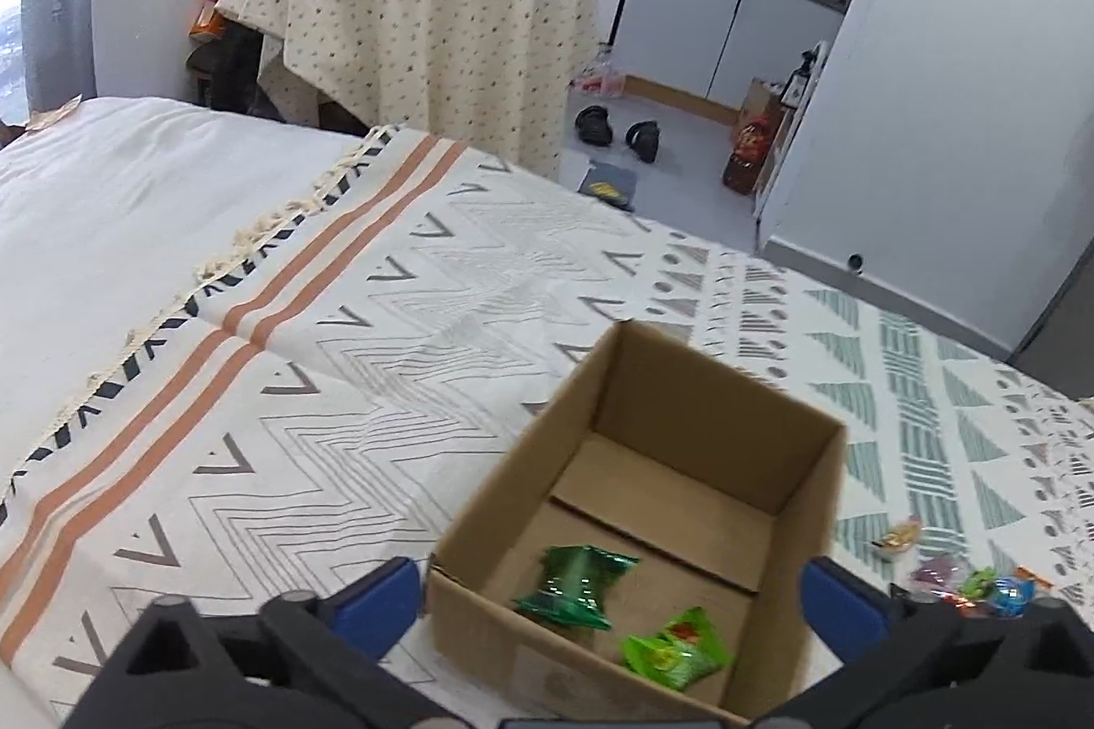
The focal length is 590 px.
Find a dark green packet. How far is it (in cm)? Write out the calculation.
Location: (578, 576)
Edge pixels: (564, 625), (586, 546)
Apparent size = √((586 − 564)² + (625 − 546)²) = 82 px
True size ≈ 4.2 cm
Distance = focal length × true size ÷ apparent size = 590 × 4.2 ÷ 82 = 30.2 cm
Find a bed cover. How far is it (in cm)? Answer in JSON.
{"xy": [307, 417], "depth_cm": 36.3}
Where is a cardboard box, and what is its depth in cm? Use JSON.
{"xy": [665, 455], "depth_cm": 39.1}
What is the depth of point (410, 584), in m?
0.125
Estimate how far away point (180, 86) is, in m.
0.968
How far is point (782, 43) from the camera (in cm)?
208.2
